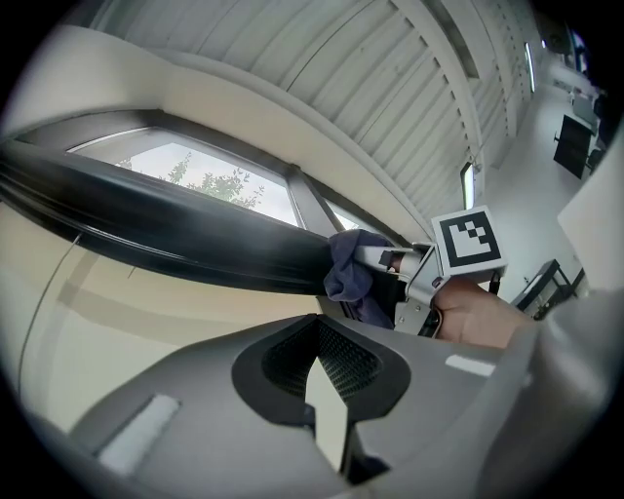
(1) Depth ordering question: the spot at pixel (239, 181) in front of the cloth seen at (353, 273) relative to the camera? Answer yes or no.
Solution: No.
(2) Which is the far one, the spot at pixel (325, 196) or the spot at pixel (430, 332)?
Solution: The spot at pixel (325, 196).
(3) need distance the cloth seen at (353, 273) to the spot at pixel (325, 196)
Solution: 37.9 inches.
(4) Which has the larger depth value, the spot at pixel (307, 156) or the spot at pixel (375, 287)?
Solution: The spot at pixel (307, 156).
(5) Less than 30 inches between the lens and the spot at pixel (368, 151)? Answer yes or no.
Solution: No.
